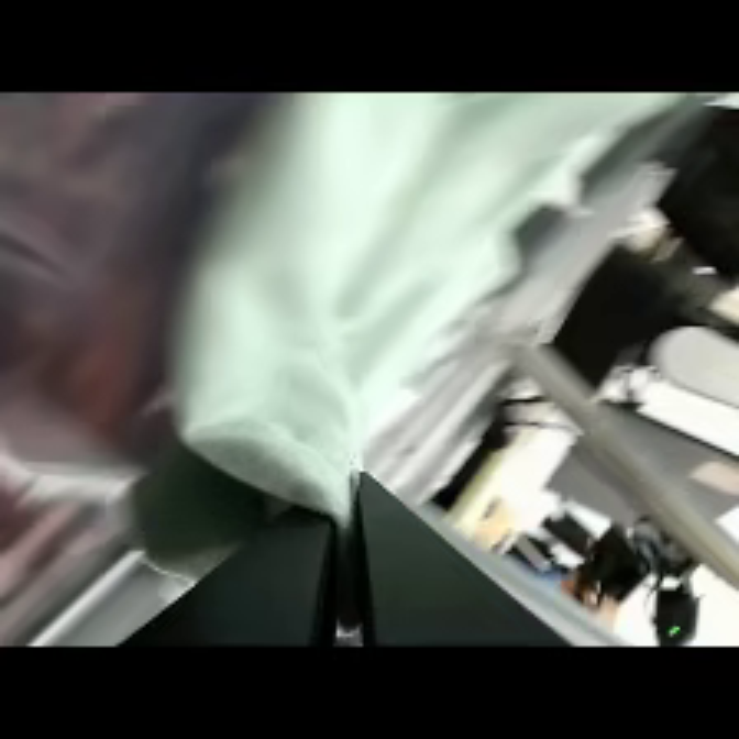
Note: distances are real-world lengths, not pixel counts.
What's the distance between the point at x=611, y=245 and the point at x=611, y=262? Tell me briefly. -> 19 millimeters or so.
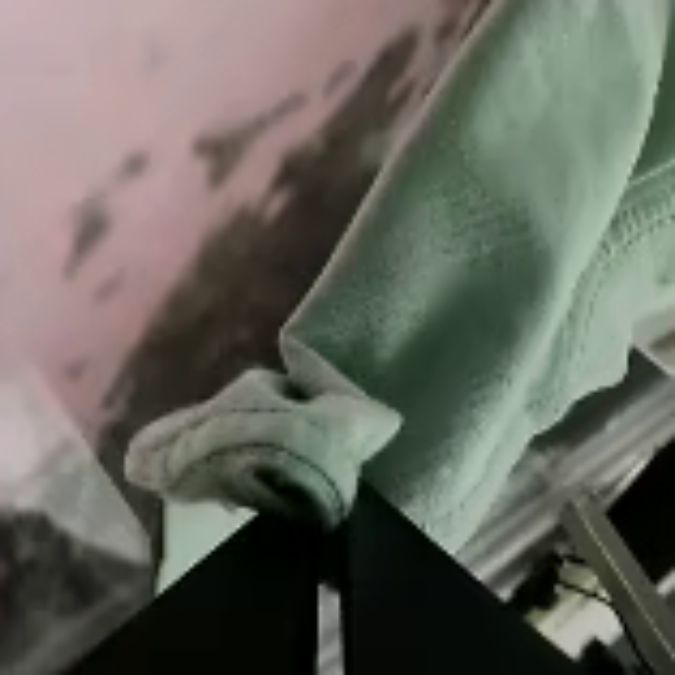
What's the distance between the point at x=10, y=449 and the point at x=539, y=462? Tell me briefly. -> 374 millimeters or so.
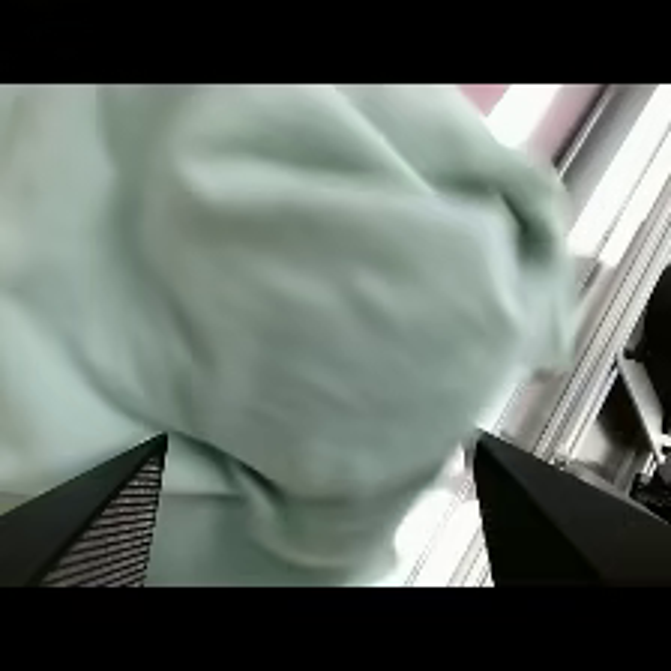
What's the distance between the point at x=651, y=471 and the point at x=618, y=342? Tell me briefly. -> 145 millimeters or so.
